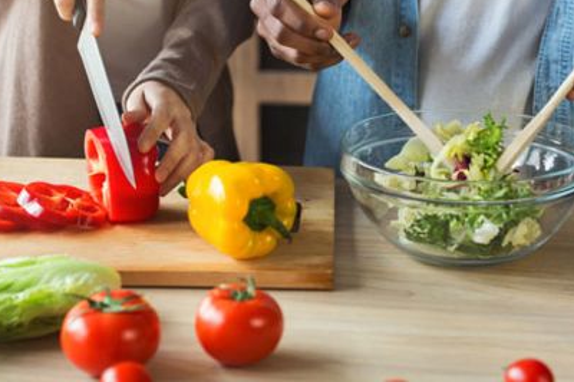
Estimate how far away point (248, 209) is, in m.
1.617
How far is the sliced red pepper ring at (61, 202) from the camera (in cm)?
173.3
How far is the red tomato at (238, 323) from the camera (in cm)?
131.2
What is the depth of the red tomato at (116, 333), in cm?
127.3
